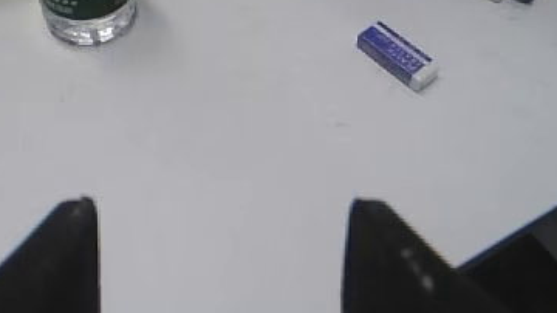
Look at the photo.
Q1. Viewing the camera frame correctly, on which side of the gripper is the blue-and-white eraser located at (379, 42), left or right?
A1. right

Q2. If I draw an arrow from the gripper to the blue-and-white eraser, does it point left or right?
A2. right

